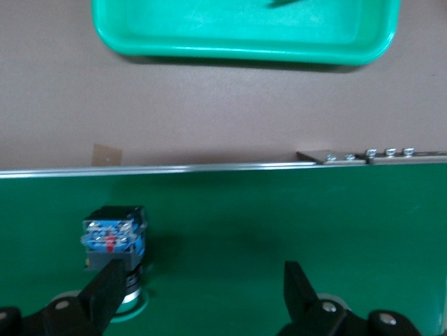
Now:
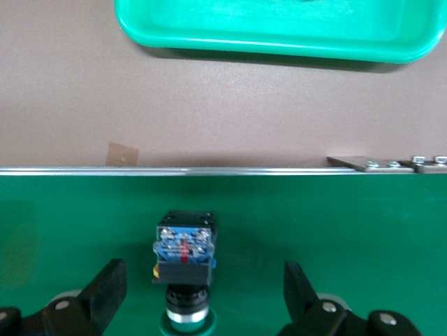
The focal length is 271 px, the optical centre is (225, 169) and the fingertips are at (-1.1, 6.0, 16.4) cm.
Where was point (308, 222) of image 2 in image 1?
[274, 211]
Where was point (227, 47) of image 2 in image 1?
[199, 53]
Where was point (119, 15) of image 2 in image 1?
[97, 25]
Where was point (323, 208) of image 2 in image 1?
[287, 198]
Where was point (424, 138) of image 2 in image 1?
[384, 132]
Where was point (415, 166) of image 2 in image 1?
[367, 159]
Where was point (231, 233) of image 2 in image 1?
[204, 223]
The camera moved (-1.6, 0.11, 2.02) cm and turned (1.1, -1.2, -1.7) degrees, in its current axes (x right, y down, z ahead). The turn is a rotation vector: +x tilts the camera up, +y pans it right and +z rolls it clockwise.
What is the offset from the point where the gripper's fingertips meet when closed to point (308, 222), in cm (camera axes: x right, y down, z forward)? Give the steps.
In image 1: (274, 211)
Lens distortion: small
With the camera's turn undone = (274, 211) rotated by (-1.1, 1.2, 1.7) degrees = (279, 218)
Disparity in x = 279 - 308 = -29 px
Pixels from centre = 279 - 225 = 54 px
Depth = (focal length · move right - pixels from centre · move ahead) / disparity = (271 · (-1.6) - 54 · 2.02) / (-29) = (-433.6 - 109.08) / (-29) = -542.68 / (-29) = 18.7 cm
Right of the camera = (x - centre x) · depth / focal length = (308 - 225) · 18.7 / 271 = 5.7 cm
Down from the camera = (y - centre y) · depth / focal length = (222 - 169) · 18.7 / 271 = 3.7 cm
From the fingertips = (right, down, depth) - fingertips = (5.7, 3.7, 18.7) - (-1.1, 6.0, 16.4) = (6.8, -2.3, 2.3) cm
Would the fingertips close on that exact spot? no
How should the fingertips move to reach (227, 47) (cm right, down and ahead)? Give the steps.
In image 1: (199, 53)
Lens distortion: small
With the camera's turn undone = (199, 53) rotated by (-1.1, 1.2, 1.7) degrees = (208, 59)
Disparity in x = 208 - 227 = -19 px
Pixels from centre = 208 - 225 = -17 px
Depth = (focal length · move right - pixels from centre · move ahead) / disparity = (271 · (-1.6) - (-17) · 2.02) / (-19) = (-433.6 - (-34.34)) / (-19) = -399.26 / (-19) = 21.0 cm
Right of the camera = (x - centre x) · depth / focal length = (227 - 225) · 21.0 / 271 = 0.2 cm
Down from the camera = (y - centre y) · depth / focal length = (47 - 169) · 21.0 / 271 = -9.5 cm
From the fingertips = (right, down, depth) - fingertips = (0.2, -9.5, 21.0) - (-1.1, 6.0, 16.4) = (1.3, -15.5, 4.6) cm
Would the fingertips close on that exact spot? no
